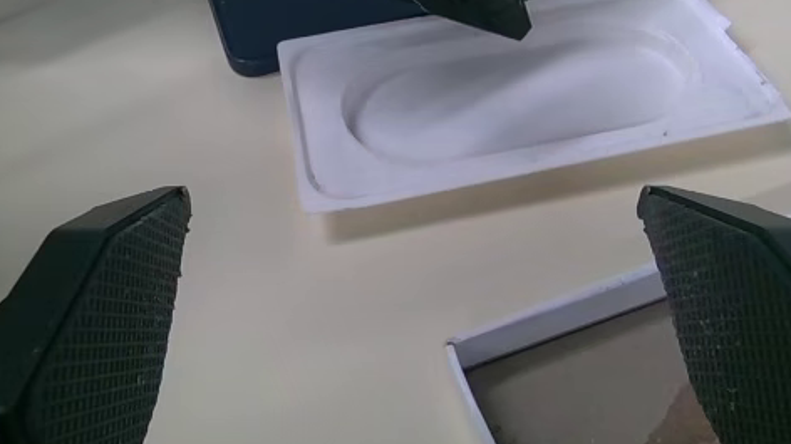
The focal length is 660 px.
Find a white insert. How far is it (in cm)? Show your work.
Position in the image: (418, 106)
Edge pixels: (294, 129), (742, 52)
Apparent size = √((742 − 294)² + (129 − 52)²) = 455 px
Physical size ≈ 16.8 cm
Depth = focal length × physical size ÷ apparent size = 660 × 16.8 ÷ 455 = 24.4 cm
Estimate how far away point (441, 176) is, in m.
0.22
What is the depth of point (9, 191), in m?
0.24
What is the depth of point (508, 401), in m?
0.17
